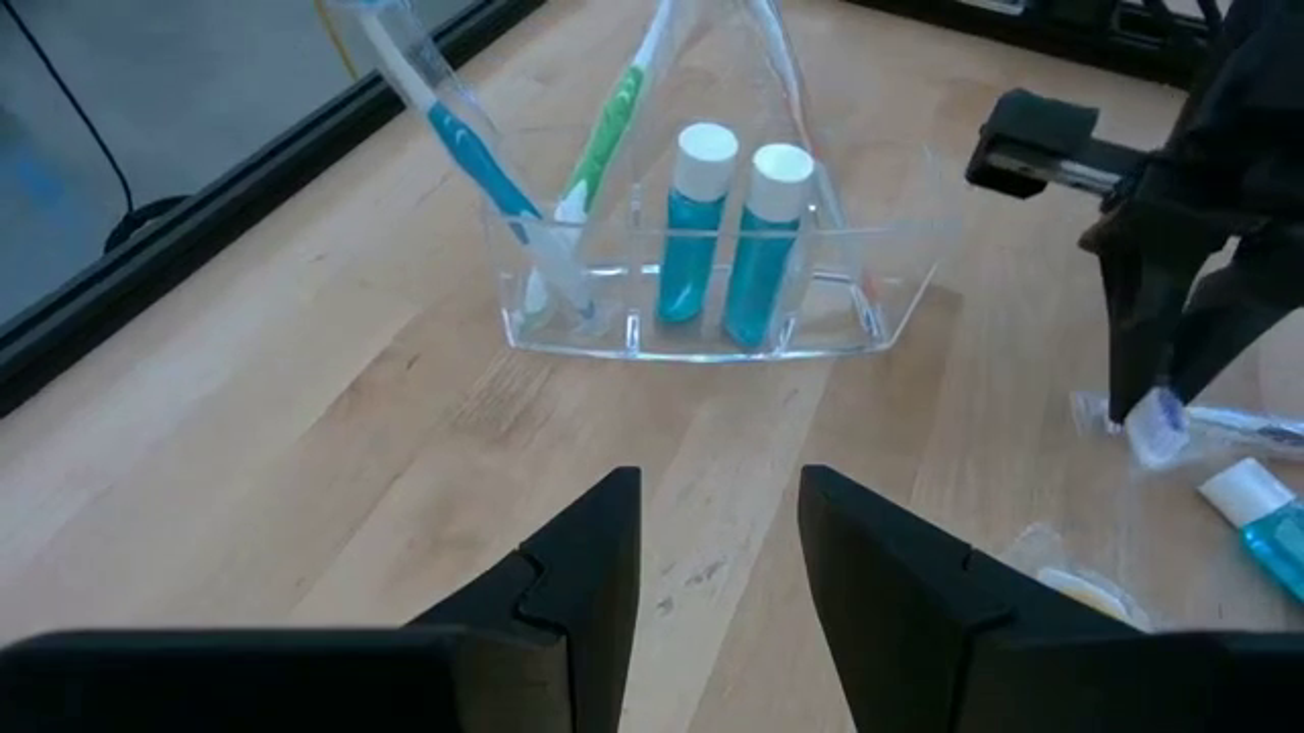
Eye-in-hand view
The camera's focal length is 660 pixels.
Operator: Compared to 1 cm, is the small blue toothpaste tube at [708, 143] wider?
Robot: Yes.
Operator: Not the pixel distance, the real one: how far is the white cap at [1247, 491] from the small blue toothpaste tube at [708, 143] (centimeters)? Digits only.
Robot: 25
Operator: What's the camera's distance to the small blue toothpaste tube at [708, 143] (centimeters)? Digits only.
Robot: 25
